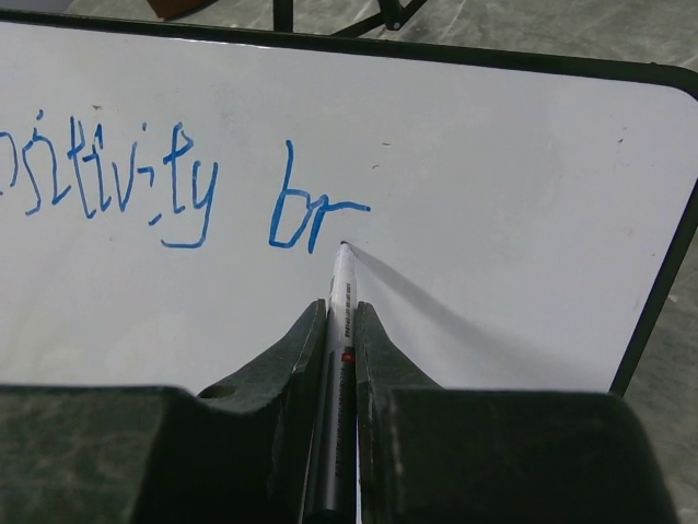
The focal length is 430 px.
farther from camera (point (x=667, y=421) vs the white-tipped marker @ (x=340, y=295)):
Point (x=667, y=421)
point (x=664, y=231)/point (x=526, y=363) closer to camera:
Point (x=664, y=231)
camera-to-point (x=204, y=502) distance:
45 millimeters
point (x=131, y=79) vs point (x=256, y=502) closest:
Point (x=256, y=502)
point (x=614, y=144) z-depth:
150 millimeters
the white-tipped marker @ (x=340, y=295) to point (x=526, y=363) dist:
94 millimeters
